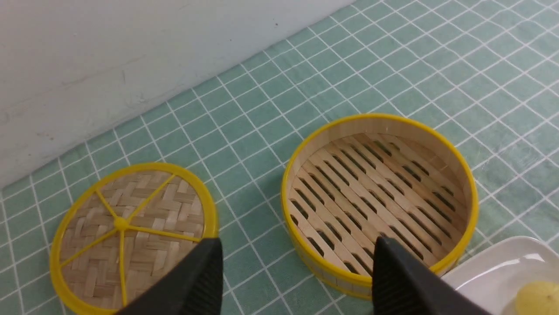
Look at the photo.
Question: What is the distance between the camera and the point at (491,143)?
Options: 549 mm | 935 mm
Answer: 549 mm

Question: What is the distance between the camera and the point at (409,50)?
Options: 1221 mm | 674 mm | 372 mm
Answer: 674 mm

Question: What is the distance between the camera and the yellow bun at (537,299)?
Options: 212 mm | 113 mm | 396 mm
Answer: 396 mm

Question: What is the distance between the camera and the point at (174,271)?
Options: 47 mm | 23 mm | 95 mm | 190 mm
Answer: 95 mm

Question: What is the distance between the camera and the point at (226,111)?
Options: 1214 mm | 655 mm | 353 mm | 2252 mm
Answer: 655 mm

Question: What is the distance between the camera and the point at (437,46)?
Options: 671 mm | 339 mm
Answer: 671 mm

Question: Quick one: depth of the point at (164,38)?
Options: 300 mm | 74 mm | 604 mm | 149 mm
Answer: 604 mm

